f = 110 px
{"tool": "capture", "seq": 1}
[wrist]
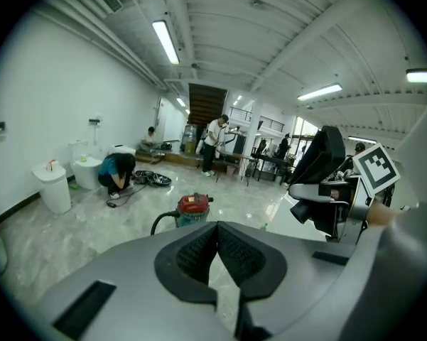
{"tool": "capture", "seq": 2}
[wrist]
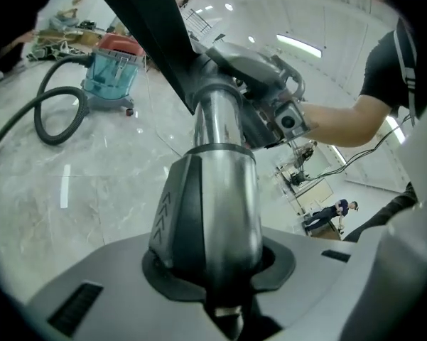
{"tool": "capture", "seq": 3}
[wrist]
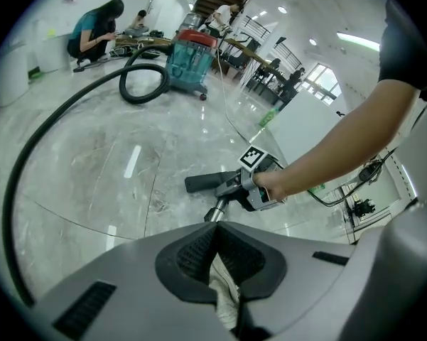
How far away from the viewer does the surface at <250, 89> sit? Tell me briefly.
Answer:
Its depth is about 8.0 ft.
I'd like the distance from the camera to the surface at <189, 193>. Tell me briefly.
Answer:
The surface at <189, 193> sits about 1.1 ft away.
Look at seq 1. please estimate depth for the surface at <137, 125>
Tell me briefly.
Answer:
It's 9.4 ft away.
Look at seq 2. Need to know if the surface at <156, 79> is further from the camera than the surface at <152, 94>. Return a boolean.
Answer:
true
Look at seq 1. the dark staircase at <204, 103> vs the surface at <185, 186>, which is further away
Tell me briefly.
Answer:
The dark staircase at <204, 103>, I'd say.
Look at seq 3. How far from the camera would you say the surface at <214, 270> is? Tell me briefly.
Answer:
Estimated at 0.8 ft.
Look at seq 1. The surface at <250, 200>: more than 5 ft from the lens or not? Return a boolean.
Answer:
true
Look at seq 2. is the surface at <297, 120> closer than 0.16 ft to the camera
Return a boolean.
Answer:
false
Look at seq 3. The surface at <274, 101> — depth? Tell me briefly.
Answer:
Estimated at 9.2 ft.
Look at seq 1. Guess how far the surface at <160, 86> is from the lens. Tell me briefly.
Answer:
About 9.4 ft from the camera.
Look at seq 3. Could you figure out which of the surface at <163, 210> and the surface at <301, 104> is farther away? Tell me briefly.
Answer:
Looks like the surface at <301, 104>.
